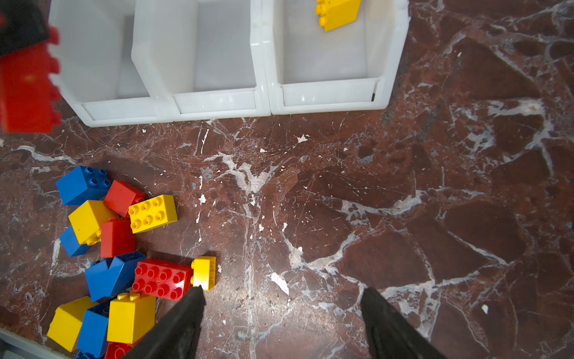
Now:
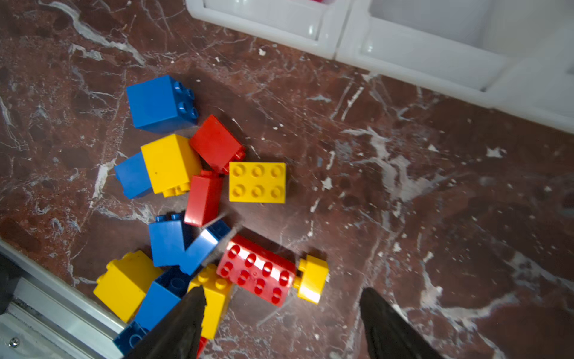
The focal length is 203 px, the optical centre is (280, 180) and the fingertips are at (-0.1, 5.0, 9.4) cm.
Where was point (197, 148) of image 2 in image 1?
[108, 205]
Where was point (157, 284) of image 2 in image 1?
[90, 312]
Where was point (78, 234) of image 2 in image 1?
[43, 299]
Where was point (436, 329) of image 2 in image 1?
[309, 282]
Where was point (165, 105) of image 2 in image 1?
[79, 184]
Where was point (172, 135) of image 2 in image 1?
[86, 201]
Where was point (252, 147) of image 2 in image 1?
[149, 192]
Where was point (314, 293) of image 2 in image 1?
[204, 282]
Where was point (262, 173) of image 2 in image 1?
[148, 206]
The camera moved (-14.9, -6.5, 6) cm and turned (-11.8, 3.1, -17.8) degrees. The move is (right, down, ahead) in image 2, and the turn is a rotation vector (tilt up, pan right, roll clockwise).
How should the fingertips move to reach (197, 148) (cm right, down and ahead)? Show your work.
Same point in image 1: (108, 205)
Lens distortion: small
With the camera's turn undone = (108, 205) rotated by (11.8, -3.1, 17.8) degrees = (91, 104)
Parallax in x = 91 − 197 = -106 px
Pixels from centre = 91 − 280 = -189 px
Depth = (focal length × move right − pixels from centre × move ahead) / parallax = (203 × (-14.9) − (-189) × 6) / (-106) = (-3024.7 − (-1134)) / (-106) = -1890.7 / (-106) = 17.8 cm
Right of the camera ≈ -7.3 cm
Down from the camera ≈ -2.6 cm
Offset = (right, down, depth) − fingertips = (-7.3, -2.6, 17.8) − (-0.1, 5.0, 9.4) = (-7.2, -7.6, 8.4) cm
Between the fingers? no
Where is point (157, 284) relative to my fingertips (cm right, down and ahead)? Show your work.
Same point in image 1: (90, 312)
Lens distortion: small
With the camera's turn undone = (90, 312) rotated by (11.8, -3.1, 17.8) degrees = (60, 203)
Parallax in x = 60 − 157 = -97 px
Pixels from centre = 60 − 280 = -220 px
Depth = (focal length × move right − pixels from centre × move ahead) / parallax = (203 × (-14.9) − (-220) × 6) / (-97) = (-3024.7 − (-1320)) / (-97) = -1704.7 / (-97) = 17.6 cm
Right of the camera ≈ -10.8 cm
Down from the camera ≈ 8.4 cm
Offset = (right, down, depth) − fingertips = (-10.8, 8.4, 17.6) − (-0.1, 5.0, 9.4) = (-10.7, 3.4, 8.2) cm
Between the fingers? no
